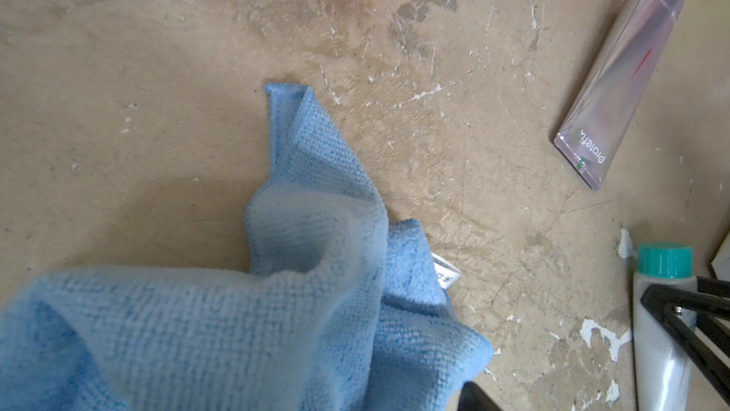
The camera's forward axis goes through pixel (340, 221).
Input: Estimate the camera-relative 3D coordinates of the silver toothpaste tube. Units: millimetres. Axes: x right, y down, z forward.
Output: (169, -54, 217)
